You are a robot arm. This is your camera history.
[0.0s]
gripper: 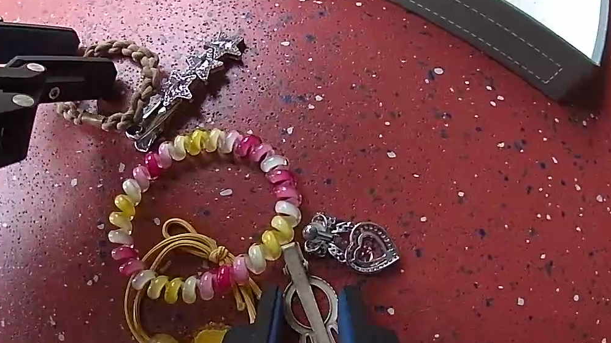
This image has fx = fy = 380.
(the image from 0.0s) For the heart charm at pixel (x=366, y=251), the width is 1.6 cm.
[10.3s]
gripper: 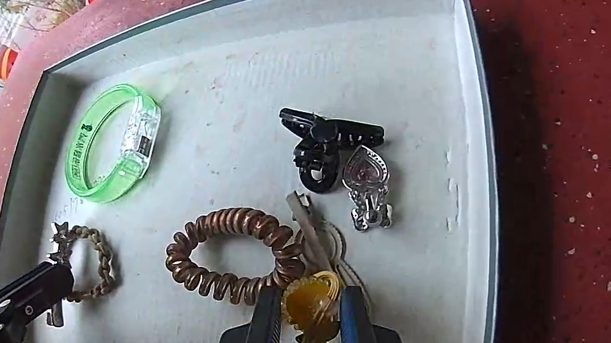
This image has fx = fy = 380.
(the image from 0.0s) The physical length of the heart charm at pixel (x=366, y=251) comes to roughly 3.5 cm.
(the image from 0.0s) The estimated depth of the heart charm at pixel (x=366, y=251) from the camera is 13.0 cm.
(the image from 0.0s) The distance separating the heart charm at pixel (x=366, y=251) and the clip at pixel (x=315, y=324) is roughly 3.1 cm.
